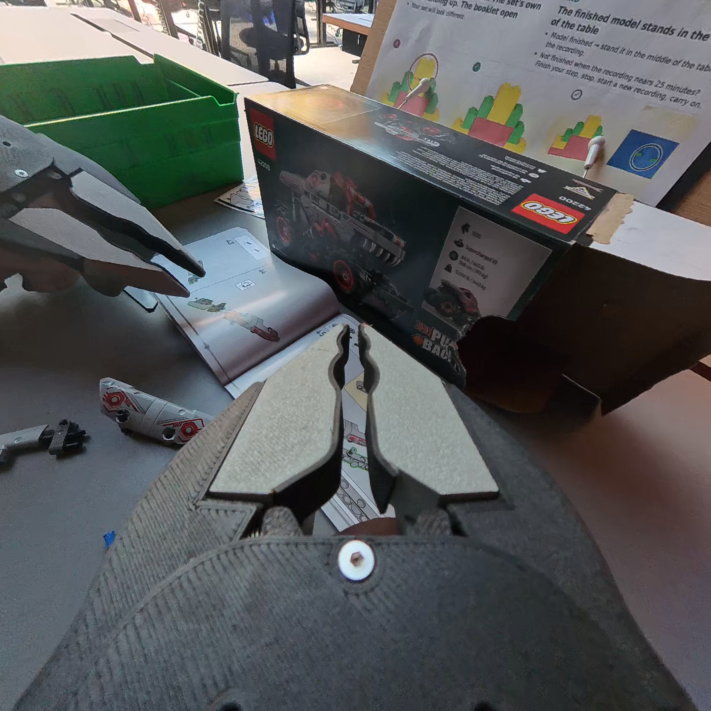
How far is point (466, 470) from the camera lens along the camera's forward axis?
6.9cm

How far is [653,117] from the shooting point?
0.686ft

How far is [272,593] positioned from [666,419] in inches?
13.60

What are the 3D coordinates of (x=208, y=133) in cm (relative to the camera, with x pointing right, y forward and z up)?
(-18.1, 36.7, 27.3)

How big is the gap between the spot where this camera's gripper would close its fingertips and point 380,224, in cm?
9.9

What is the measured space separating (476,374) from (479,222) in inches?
5.43

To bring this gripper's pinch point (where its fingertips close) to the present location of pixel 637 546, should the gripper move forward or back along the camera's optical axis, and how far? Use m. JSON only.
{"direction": "forward", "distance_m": 0.041}

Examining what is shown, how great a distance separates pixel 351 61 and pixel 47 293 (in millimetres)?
5467

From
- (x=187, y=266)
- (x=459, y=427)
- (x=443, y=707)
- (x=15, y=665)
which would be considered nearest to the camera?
(x=443, y=707)

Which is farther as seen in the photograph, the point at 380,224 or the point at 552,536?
the point at 380,224

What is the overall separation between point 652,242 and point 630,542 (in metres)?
0.187

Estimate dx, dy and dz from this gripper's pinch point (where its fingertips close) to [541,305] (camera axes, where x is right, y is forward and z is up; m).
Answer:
(0.155, 0.094, 0.027)

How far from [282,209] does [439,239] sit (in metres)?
0.167

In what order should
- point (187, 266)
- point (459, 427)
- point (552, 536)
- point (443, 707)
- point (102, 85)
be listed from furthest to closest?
point (102, 85), point (187, 266), point (459, 427), point (552, 536), point (443, 707)

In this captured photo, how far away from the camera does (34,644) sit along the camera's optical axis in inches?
5.81

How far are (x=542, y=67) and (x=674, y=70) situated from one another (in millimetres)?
83

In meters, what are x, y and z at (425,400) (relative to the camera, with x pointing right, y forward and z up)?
(0.021, 0.089, -0.014)

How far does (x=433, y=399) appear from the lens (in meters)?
0.090

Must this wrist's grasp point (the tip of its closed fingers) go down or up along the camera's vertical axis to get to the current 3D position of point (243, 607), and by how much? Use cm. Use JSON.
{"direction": "down", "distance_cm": 5.1}

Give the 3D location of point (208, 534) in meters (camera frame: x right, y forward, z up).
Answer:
(-0.028, 0.057, -0.034)

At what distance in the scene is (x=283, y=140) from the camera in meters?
0.229

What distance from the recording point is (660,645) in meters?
0.165

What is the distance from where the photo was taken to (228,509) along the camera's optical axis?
0.061 m

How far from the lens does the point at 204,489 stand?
0.065 meters

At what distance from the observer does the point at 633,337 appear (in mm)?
216

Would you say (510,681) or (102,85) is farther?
(102,85)

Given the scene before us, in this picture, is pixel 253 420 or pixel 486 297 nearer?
pixel 253 420
